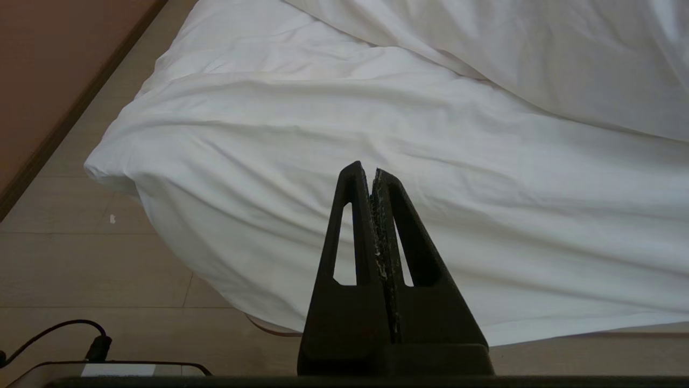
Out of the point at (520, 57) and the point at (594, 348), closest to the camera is the point at (520, 57).
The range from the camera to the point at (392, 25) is 37.3 centimeters.
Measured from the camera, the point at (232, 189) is 32.5 centimeters away.
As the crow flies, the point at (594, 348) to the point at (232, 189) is 80.6 centimeters.
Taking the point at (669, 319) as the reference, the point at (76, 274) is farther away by 37.8 centimeters.
